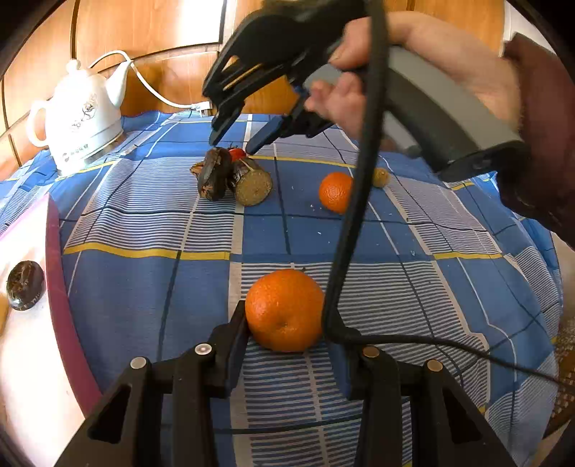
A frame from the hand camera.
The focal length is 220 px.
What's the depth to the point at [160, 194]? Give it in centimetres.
18.2 cm from the camera.
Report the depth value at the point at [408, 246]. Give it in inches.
It's roughly 7.1 in from the lens.
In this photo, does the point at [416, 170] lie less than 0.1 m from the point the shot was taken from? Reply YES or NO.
NO
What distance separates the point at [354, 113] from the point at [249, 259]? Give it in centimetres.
Estimated: 11.0 cm.
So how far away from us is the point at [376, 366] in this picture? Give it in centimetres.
6.6 cm or so.
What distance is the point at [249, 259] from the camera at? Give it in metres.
0.148 m.
